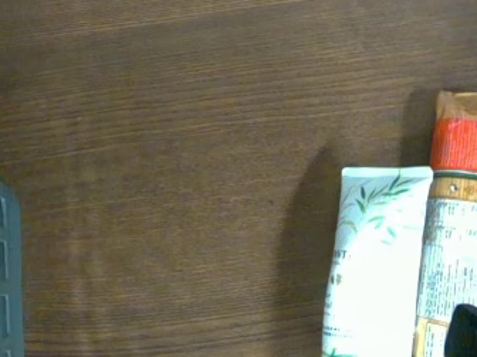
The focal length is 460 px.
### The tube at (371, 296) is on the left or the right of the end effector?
right

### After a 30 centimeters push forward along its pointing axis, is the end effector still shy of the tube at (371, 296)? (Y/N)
N

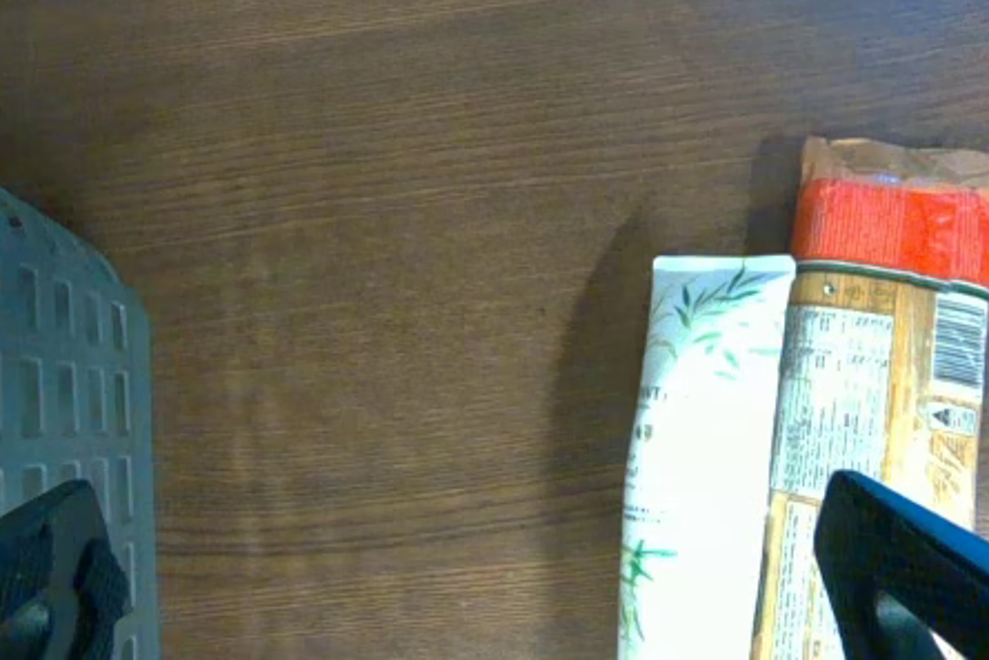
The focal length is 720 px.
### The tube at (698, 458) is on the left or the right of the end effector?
right

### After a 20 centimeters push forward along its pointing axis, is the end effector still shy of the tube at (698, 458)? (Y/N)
N

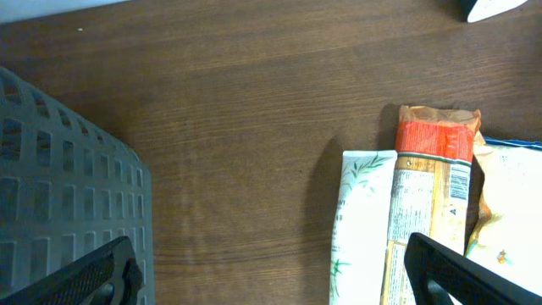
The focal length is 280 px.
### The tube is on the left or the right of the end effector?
right

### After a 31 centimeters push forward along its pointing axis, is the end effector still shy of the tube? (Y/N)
N

